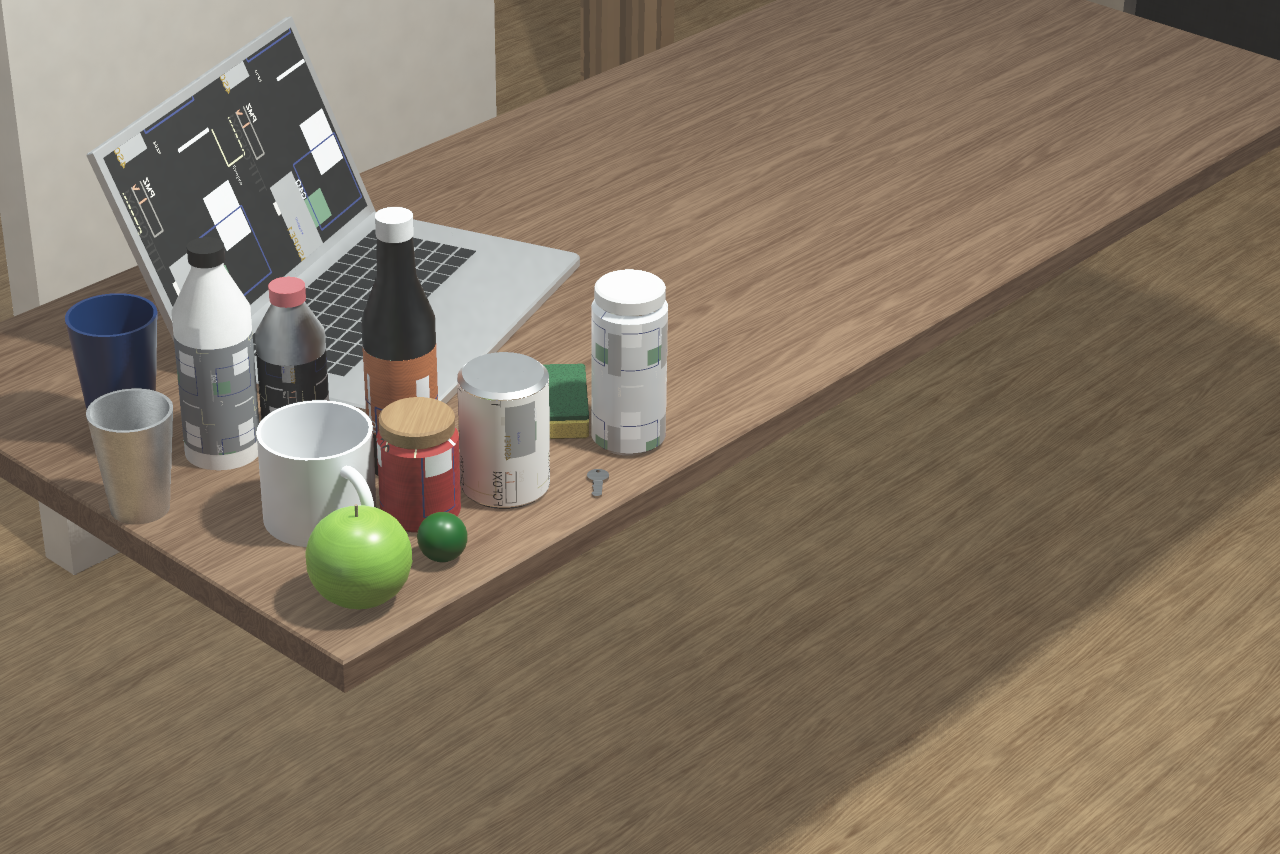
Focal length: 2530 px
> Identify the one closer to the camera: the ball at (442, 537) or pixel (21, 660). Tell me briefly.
The ball at (442, 537) is nearer the lens.
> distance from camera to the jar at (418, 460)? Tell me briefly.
Around 1.99 metres.
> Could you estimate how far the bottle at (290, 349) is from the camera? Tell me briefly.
I'd estimate 2.08 metres.
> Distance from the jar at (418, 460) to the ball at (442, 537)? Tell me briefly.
My estimate is 0.07 metres.
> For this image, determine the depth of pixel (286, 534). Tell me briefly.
It's about 2.02 metres away.
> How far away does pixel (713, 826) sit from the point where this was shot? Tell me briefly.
It's roughly 2.98 metres from the lens.
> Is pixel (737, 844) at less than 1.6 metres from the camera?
no
